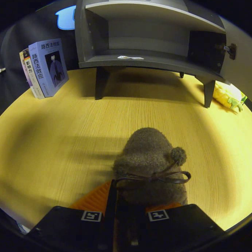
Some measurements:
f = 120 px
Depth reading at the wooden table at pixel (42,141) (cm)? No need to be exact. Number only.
21

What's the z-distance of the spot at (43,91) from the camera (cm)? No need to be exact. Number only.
32

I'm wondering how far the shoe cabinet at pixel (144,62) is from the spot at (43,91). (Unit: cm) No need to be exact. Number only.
34

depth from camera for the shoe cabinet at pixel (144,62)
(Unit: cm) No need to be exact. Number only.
21

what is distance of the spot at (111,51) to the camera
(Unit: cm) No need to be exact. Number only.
33

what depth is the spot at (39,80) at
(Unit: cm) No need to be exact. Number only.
29

